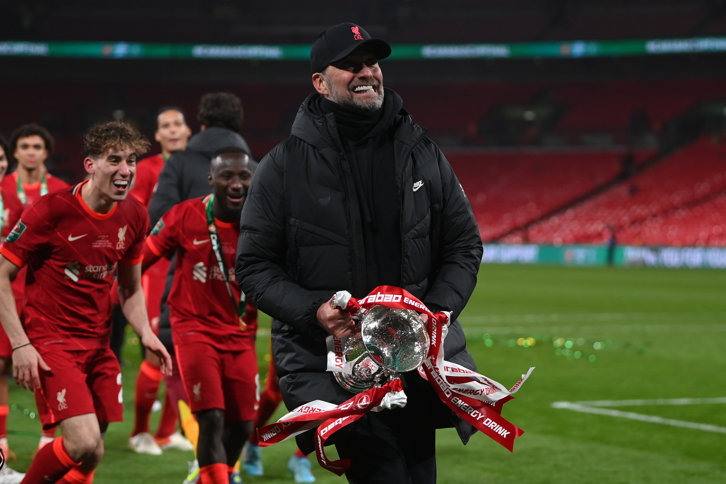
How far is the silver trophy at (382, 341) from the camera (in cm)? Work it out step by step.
Edges: (342, 347), (428, 347)
Actual size ~ 26.1 cm
Apparent size = 428 - 342 = 86 px
Focal length ~ 1790 px
Depth = focal length * actual size / apparent size = 1790 * 26.1 / 86 = 543.2 cm
